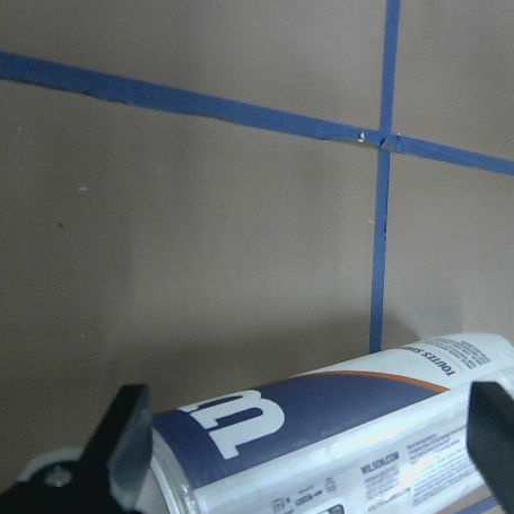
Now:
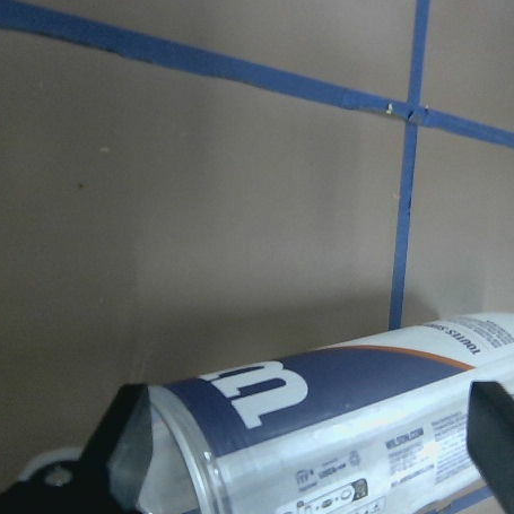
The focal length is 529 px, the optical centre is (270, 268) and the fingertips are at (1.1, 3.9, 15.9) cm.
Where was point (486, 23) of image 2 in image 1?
[453, 52]
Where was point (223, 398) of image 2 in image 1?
[201, 429]
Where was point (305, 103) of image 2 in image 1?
[279, 135]
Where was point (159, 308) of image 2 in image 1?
[141, 341]
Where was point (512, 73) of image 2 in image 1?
[481, 98]
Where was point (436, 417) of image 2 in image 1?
[412, 440]
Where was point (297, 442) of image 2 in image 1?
[273, 471]
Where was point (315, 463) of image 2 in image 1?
[291, 491]
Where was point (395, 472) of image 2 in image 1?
[372, 497]
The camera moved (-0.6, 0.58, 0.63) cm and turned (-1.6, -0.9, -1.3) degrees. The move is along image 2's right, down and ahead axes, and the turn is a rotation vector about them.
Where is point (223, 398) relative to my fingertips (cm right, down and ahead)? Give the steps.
Match in image 1: (201, 429)
Lens distortion: small
With the camera's turn undone = (201, 429) rotated by (1.6, 0.9, 1.3) degrees = (207, 411)
Shift in x = 207 − 223 = -16 px
Pixels from centre = 207 − 270 = -63 px
Depth = (focal length × move right − pixels from centre × move ahead) ÷ shift = (529 × (-0.6) − (-63) × 0.63) ÷ (-16) = (-317.4 − (-39.69)) ÷ (-16) = -277.71 ÷ (-16) = 17.4 cm
Right of the camera = (x − centre x) × depth ÷ focal length = (223 − 270) × 17.4 ÷ 529 = -1.5 cm
Down from the camera = (y − centre y) × depth ÷ focal length = (398 − 268) × 17.4 ÷ 529 = 4.3 cm
Offset = (right, down, depth) − fingertips = (-1.5, 4.3, 17.4) − (1.1, 3.9, 15.9) = (-2.6, 0.4, 1.5) cm
If I closed now, would that point be between the fingertips? maybe
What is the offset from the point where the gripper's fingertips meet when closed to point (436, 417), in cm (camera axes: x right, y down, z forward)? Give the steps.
Match in image 1: (412, 440)
Lens distortion: small
With the camera's turn undone = (412, 440) rotated by (1.6, 0.9, 1.3) degrees = (416, 428)
Shift in x = 416 − 436 = -20 px
Pixels from centre = 416 − 270 = 146 px
Depth = (focal length × move right − pixels from centre × move ahead) ÷ shift = (529 × (-0.6) − 146 × 0.63) ÷ (-20) = (-317.4 − 91.98) ÷ (-20) = -409.38 ÷ (-20) = 20.5 cm
Right of the camera = (x − centre x) × depth ÷ focal length = (436 − 270) × 20.5 ÷ 529 = 6.4 cm
Down from the camera = (y − centre y) × depth ÷ focal length = (417 − 268) × 20.5 ÷ 529 = 5.8 cm
Offset = (right, down, depth) − fingertips = (6.4, 5.8, 20.5) − (1.1, 3.9, 15.9) = (5.3, 1.9, 4.6) cm
If I closed now, would that point be between the fingertips? no
